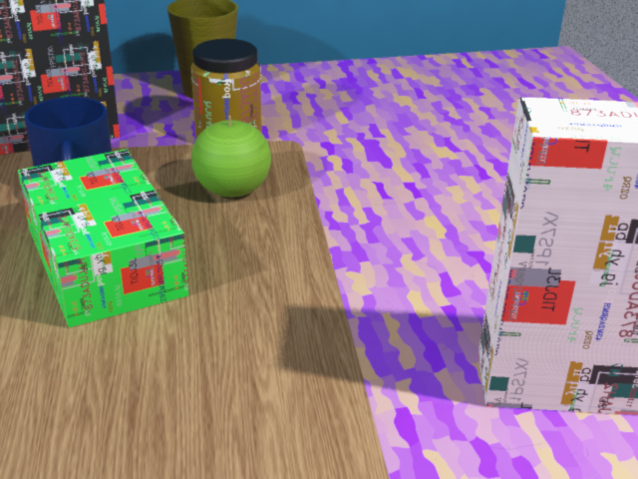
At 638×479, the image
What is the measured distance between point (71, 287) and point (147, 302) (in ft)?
0.226

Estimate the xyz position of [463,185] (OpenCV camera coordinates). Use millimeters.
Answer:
(156, -59, 922)

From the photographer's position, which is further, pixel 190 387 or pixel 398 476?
pixel 190 387

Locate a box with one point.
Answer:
[104, 237]

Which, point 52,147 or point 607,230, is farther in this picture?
point 52,147

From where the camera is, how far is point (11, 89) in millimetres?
923

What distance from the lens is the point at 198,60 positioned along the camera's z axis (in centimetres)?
92.8

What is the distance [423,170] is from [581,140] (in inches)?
17.21

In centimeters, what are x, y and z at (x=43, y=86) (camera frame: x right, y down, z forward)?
(-30.3, -16.8, 93.5)

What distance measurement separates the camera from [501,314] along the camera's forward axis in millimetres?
589

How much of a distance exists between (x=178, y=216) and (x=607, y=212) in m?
0.452

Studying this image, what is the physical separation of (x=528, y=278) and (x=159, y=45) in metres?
0.798

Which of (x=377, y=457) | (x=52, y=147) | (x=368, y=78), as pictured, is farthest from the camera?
(x=368, y=78)

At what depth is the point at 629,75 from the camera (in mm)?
3268

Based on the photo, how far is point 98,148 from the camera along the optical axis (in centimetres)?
86.5

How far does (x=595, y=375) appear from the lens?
614 millimetres

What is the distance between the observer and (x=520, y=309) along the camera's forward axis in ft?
1.922

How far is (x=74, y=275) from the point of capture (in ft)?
2.232
